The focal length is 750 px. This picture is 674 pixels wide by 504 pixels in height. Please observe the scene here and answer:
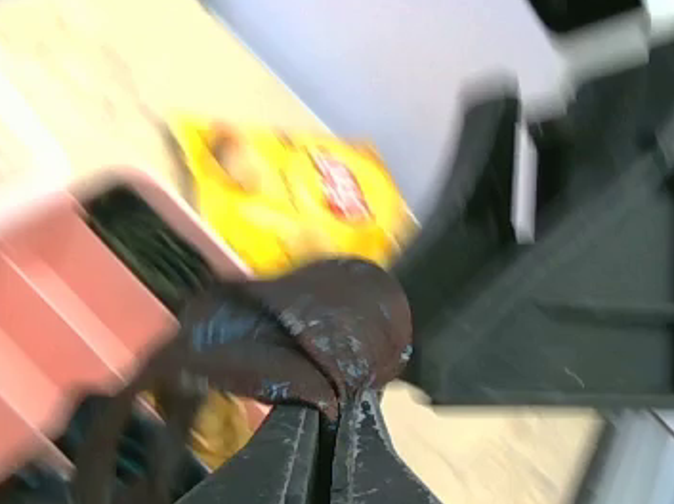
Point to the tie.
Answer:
(314, 331)

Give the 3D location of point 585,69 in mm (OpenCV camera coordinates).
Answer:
(79, -58, 235)

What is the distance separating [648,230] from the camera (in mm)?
189

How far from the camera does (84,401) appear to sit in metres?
0.43

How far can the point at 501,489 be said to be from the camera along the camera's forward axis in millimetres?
660

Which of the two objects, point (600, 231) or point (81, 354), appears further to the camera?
point (81, 354)

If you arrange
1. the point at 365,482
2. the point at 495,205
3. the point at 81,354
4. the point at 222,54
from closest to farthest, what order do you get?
the point at 365,482 → the point at 495,205 → the point at 81,354 → the point at 222,54

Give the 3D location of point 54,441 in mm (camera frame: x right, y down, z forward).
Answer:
(-158, 106, 419)

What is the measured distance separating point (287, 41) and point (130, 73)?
0.22 metres

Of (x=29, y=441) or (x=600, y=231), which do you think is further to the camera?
(x=29, y=441)

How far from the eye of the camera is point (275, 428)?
0.375 feet

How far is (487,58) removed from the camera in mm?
758

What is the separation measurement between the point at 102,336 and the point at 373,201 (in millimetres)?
313

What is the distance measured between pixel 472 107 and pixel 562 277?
0.354 ft

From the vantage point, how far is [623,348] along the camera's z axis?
182 mm

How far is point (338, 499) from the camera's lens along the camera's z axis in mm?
87

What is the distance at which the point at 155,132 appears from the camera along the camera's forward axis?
0.70 m

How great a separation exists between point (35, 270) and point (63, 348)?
0.231ft
